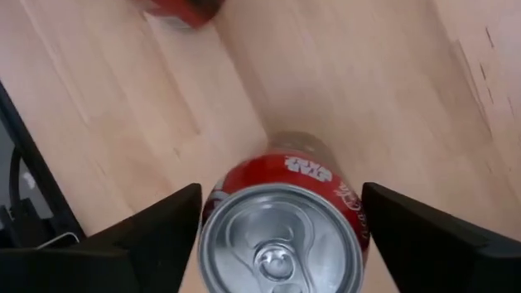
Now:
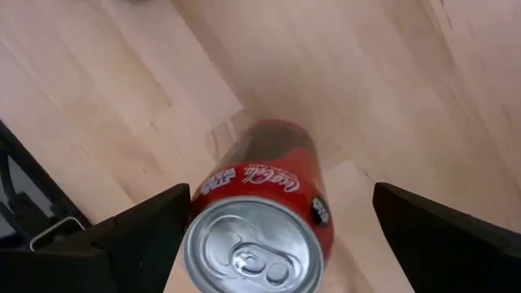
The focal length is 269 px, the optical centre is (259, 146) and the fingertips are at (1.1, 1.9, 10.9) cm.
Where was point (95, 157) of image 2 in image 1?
[109, 173]
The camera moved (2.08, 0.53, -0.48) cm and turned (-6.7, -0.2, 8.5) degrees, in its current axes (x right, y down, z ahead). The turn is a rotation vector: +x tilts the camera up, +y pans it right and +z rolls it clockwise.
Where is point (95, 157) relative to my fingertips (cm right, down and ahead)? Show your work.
Match in image 1: (109, 173)
Lens distortion: small
Without the rotation = (109, 173) rotated by (6.7, 0.2, -8.5) degrees = (115, 163)
Shift in x = 115 - 95 = 20 px
Pixels from centre = 115 - 259 = -144 px
Depth = (focal length × move right - pixels from centre × move ahead) / shift = (269 × 2.08 - (-144) × (-0.48)) / 20 = (559.52 - 69.12) / 20 = 490.4 / 20 = 24.5 cm
Right of the camera = (x - centre x) × depth / focal length = (95 - 259) × 24.5 / 269 = -14.9 cm
Down from the camera = (y - centre y) × depth / focal length = (157 - 146) × 24.5 / 269 = 1.0 cm
Offset = (right, down, depth) - fingertips = (-14.9, 1.0, 24.5) - (1.1, 1.9, 10.9) = (-16.0, -0.9, 13.6) cm
Between the fingers? no
